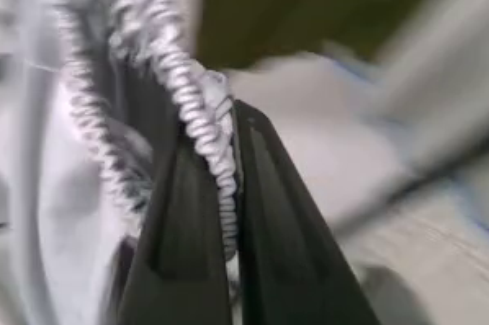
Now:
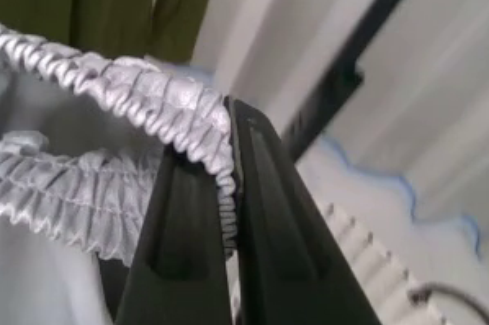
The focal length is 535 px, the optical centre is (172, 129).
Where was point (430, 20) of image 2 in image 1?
out of view
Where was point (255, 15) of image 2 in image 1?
[446, 34]
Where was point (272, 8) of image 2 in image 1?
[466, 33]
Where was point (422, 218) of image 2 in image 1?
out of view
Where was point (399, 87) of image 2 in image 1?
out of view
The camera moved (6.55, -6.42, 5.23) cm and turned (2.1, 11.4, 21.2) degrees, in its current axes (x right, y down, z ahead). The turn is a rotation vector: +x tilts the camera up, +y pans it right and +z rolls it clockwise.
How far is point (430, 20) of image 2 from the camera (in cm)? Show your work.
Same point in image 1: out of view, so can't triangulate
Estimated depth ≈ 107.6 cm
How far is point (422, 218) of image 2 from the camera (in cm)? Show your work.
Same point in image 1: out of view, so can't triangulate
Estimated depth ≈ 136.3 cm
